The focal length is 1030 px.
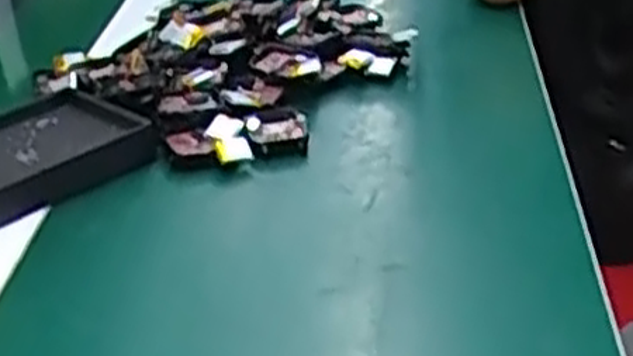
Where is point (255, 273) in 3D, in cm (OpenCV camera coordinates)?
(-3.1, 4.9, 52.5)

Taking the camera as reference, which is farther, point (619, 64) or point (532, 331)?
point (619, 64)

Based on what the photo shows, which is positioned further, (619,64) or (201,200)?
(619,64)

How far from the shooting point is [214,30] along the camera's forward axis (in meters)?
0.758

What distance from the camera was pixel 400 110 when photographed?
70.3cm

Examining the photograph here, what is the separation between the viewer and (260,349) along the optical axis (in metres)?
0.476

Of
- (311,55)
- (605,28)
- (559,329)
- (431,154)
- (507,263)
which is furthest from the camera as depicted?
(605,28)

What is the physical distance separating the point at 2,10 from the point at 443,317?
4.950 feet

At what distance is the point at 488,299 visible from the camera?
1.658ft

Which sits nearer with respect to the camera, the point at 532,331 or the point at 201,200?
the point at 532,331

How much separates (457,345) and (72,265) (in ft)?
0.691

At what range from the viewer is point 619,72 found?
1.037 metres

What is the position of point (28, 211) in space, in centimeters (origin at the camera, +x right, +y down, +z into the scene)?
(-16.2, 1.9, 58.7)

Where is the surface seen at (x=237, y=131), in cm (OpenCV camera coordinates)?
(-4.9, -2.9, 64.1)

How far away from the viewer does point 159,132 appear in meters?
0.646

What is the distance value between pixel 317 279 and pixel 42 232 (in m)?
0.165

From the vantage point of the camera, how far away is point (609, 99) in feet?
3.397

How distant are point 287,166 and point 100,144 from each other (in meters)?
0.114

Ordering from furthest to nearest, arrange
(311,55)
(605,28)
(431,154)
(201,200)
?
(605,28), (311,55), (431,154), (201,200)

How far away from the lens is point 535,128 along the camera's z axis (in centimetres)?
66.4

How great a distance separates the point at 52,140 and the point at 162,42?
0.154 m

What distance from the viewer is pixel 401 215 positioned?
22.76 inches

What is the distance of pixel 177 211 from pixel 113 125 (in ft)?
0.304
